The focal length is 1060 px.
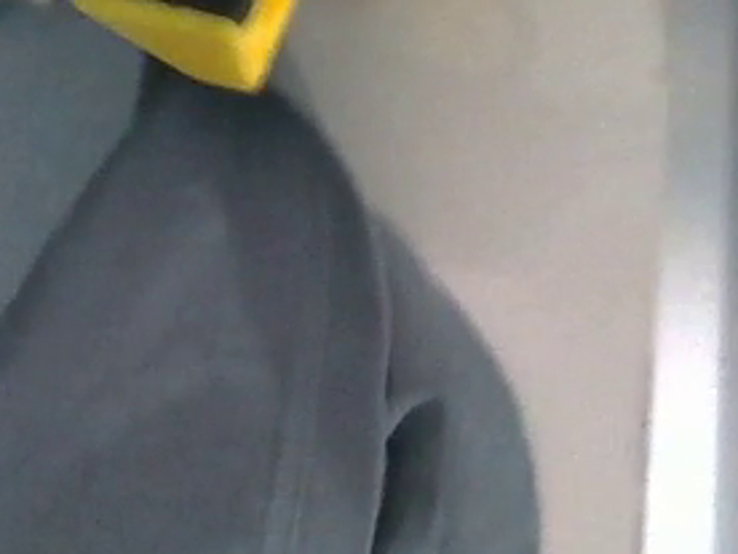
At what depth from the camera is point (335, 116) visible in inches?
10.22

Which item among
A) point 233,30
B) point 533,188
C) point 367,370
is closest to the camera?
point 233,30

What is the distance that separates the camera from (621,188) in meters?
0.248

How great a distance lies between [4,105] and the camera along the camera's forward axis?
25.9 centimetres

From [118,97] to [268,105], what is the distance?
39mm

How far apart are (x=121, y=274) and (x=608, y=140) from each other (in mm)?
116

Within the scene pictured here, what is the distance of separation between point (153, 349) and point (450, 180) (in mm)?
79

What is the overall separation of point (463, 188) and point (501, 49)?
0.038m

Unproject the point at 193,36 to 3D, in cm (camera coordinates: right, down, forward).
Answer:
(-2.9, -4.0, 17.5)

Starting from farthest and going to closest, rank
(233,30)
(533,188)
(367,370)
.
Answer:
(533,188) > (367,370) > (233,30)

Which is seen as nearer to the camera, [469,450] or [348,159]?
[469,450]

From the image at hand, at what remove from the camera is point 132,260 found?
9.53 inches

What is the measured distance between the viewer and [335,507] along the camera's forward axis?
210mm

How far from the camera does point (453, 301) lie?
0.239 metres

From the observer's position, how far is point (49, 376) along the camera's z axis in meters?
0.233

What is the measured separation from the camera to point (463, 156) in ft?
0.832

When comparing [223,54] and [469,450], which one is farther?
[469,450]

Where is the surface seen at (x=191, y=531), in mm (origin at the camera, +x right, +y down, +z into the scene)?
(-36, 52, 211)

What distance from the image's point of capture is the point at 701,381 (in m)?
0.226

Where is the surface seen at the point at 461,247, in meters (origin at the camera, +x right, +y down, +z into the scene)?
(0.020, -0.006, 0.245)

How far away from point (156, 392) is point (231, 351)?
0.019 m

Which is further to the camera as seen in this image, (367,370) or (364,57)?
(364,57)

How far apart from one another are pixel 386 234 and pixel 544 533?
7.2cm
